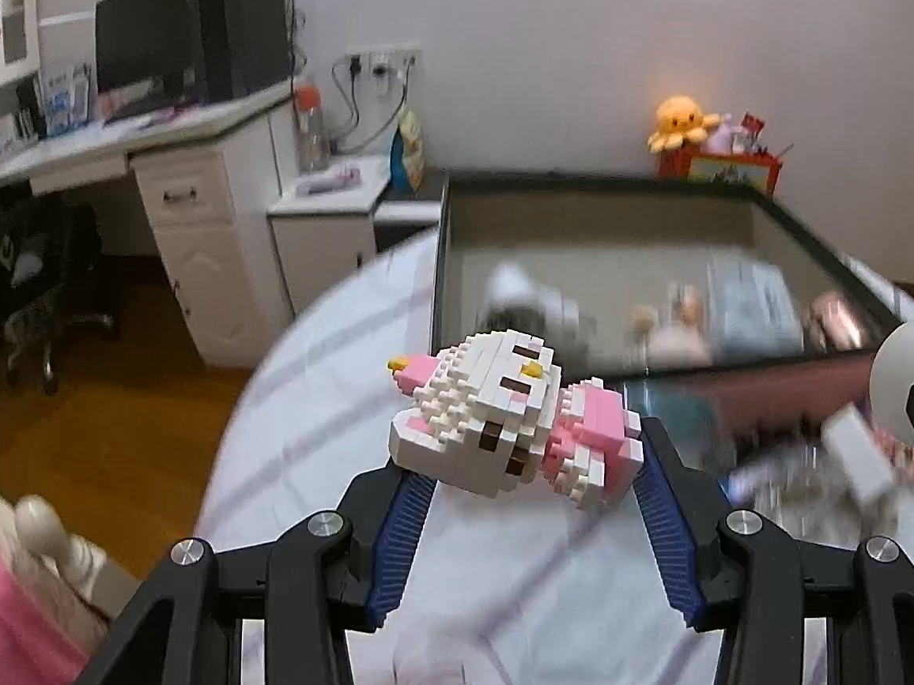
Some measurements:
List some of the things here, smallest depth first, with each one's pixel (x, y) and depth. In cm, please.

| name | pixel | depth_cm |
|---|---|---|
| black storage box | [609, 246] | 40.2 |
| white wall cabinet | [205, 205] | 95.7 |
| orange octopus plush | [680, 120] | 121.7 |
| red box | [761, 170] | 123.8 |
| plastic bottle | [312, 144] | 128.6 |

